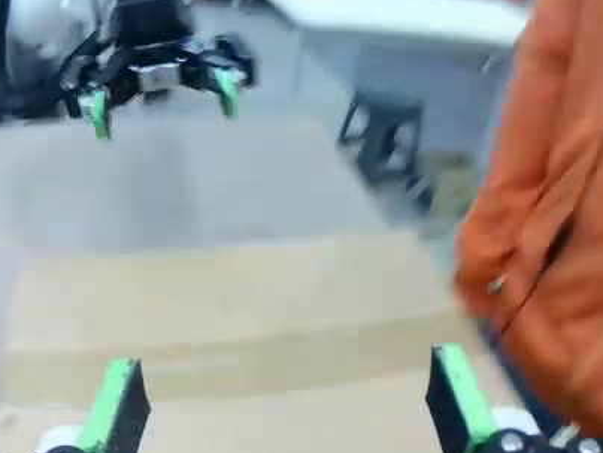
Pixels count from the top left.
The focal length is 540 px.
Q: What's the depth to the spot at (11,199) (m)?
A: 0.621
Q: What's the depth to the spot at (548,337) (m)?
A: 0.466
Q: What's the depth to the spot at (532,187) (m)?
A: 0.491
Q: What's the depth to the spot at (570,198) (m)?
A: 0.430
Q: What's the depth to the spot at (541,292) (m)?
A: 0.474
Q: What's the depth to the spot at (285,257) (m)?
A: 0.442
